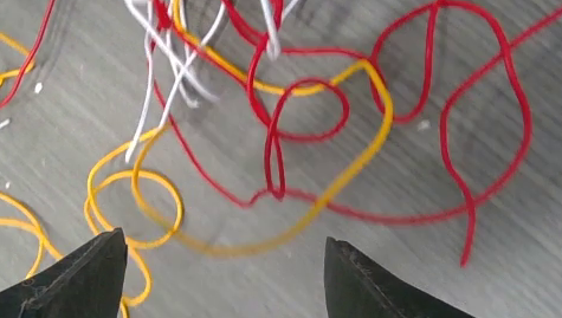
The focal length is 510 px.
Question: Looking at this photo, would you say the spot at pixel (4, 65) is nearer to the camera than the spot at pixel (536, 47)? Reply YES or NO.
Answer: NO.

Question: camera to the spot at pixel (538, 156) distance pls
Roughly is fine. Answer in a sentence.
Answer: From the viewpoint of this photo, the spot at pixel (538, 156) is 17 cm away.

Question: How far back is the spot at pixel (152, 224) relative to the spot at pixel (323, 196), as seen by the camera? Roughly is fine. Answer in a sentence.
Answer: From the viewpoint, the spot at pixel (152, 224) is farther than the spot at pixel (323, 196) by approximately 3 cm.

Question: The spot at pixel (538, 156) to the spot at pixel (349, 159), how far? Roughly is fine. Answer in a sentence.
Answer: The segment joining the spot at pixel (538, 156) and the spot at pixel (349, 159) has a length of 6 cm.

Question: Which is closer to the camera if you compare the spot at pixel (349, 159) and the spot at pixel (82, 280)? Answer in a sentence.
Answer: Between the spot at pixel (349, 159) and the spot at pixel (82, 280), the one closer to the camera is the spot at pixel (82, 280).

